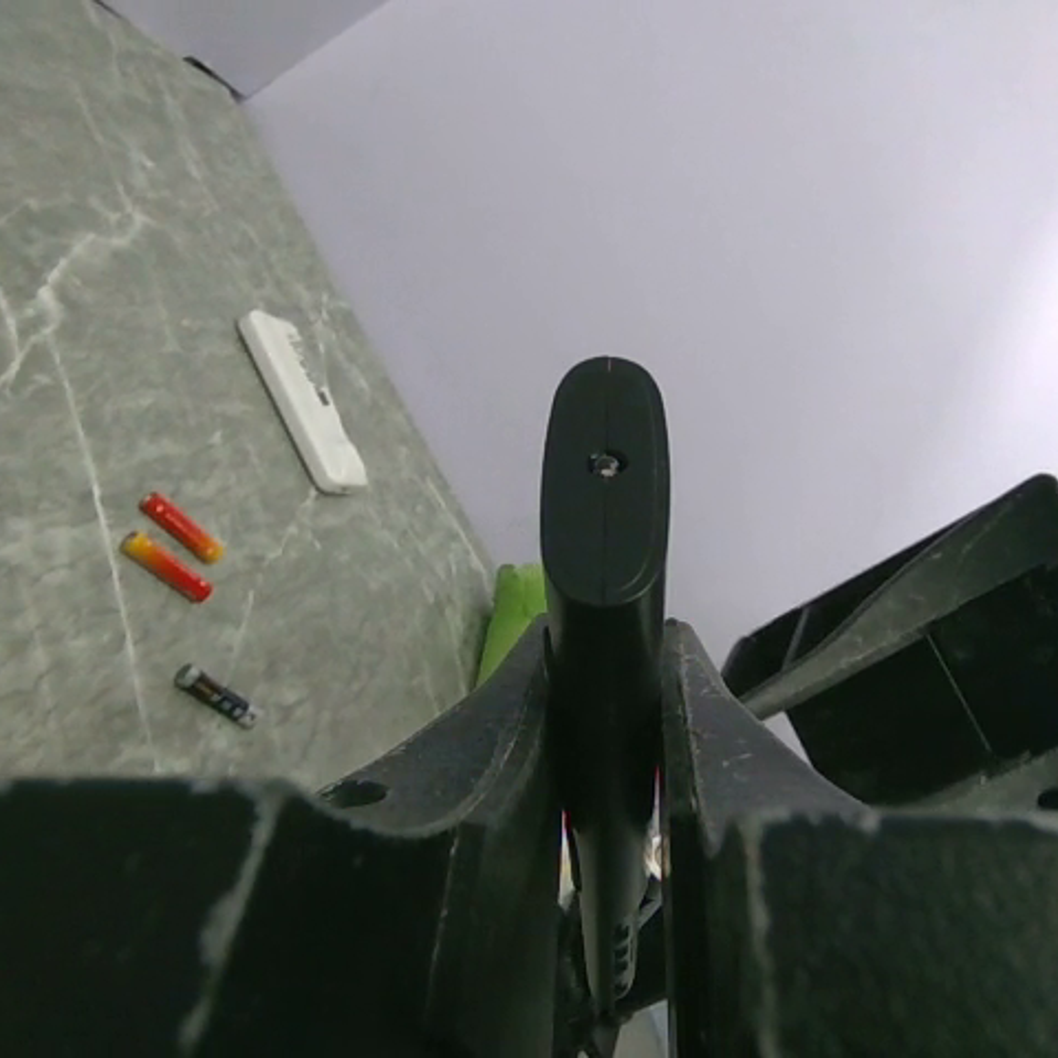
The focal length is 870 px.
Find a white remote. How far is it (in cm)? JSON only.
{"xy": [303, 402], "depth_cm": 56.3}
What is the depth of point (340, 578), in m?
0.535
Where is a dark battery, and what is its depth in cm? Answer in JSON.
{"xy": [190, 677], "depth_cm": 36.9}
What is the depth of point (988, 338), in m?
0.756
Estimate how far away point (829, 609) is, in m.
0.240
